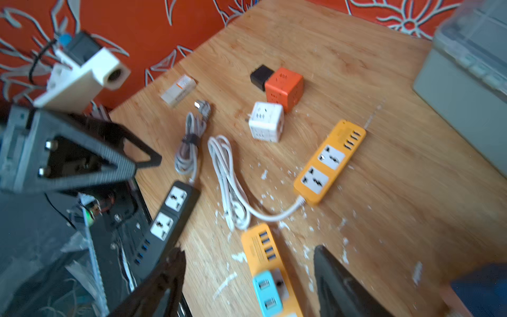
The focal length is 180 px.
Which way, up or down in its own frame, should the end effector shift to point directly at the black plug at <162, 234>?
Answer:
down
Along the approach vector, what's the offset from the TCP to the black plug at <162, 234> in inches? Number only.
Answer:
6.3
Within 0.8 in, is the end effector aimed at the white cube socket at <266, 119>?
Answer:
no
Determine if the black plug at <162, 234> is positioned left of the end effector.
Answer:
yes
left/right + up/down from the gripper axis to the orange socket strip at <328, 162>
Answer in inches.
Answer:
right: 5.4, down: 2.4
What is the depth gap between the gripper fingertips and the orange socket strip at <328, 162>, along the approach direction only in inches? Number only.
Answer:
8.3
